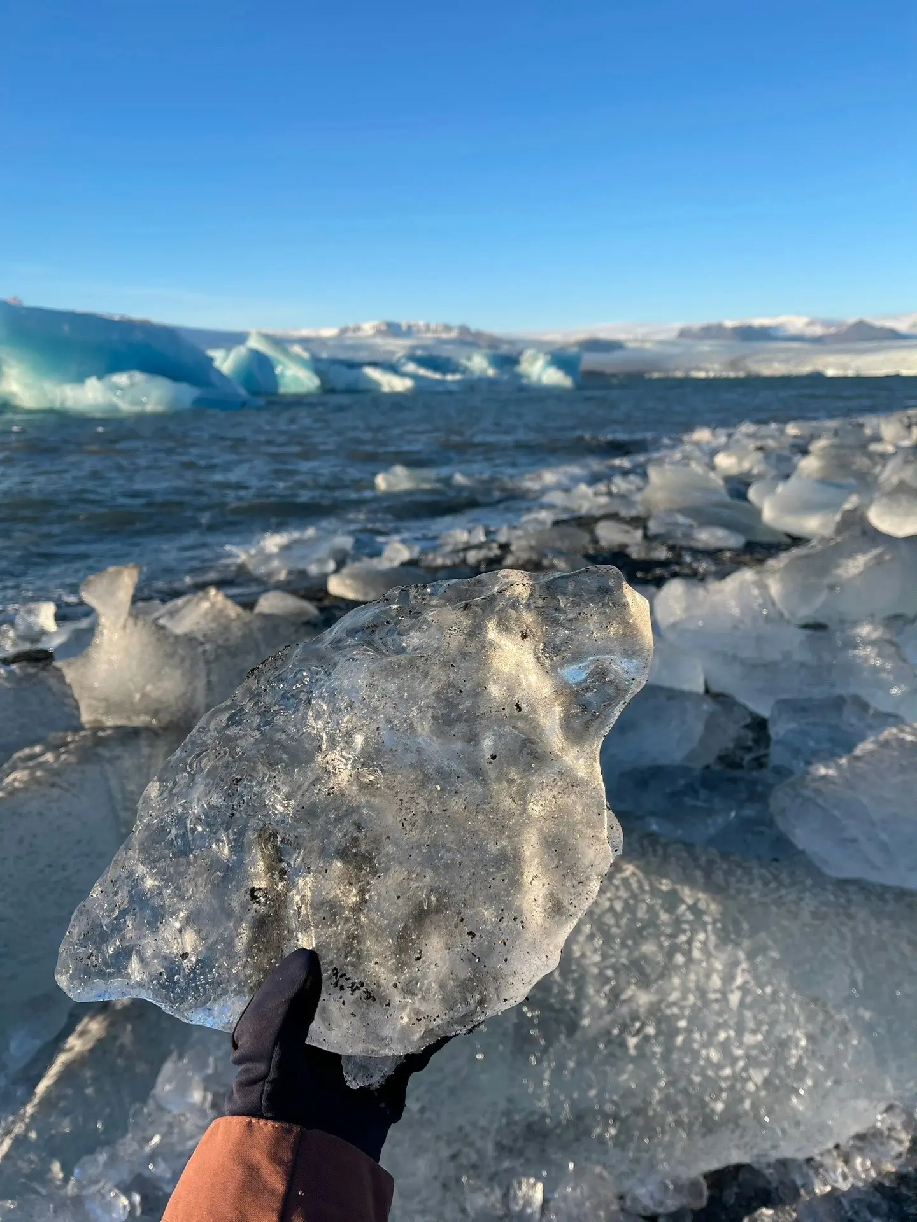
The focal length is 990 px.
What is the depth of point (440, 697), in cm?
46.2
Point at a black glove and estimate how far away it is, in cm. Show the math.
Position in the image: (307, 1068)
Endpoints: (248, 1002), (383, 1142)
Apparent span = √((383 − 248)² + (1142 − 1002)²) = 194 px
Physical span ≈ 8.2 cm
Depth = focal length × physical span / apparent span = 990 × 8.2 / 194 = 41.8 cm
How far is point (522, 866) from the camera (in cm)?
45.0
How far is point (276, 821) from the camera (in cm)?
46.9
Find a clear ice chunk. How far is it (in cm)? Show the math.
Position in the image: (381, 816)
Endpoints: (77, 997), (649, 626)
Apparent span = √((649 − 77)² + (997 − 626)²) = 682 px
Physical span ≈ 31.5 cm
Depth = focal length × physical span / apparent span = 990 × 31.5 / 682 = 45.7 cm
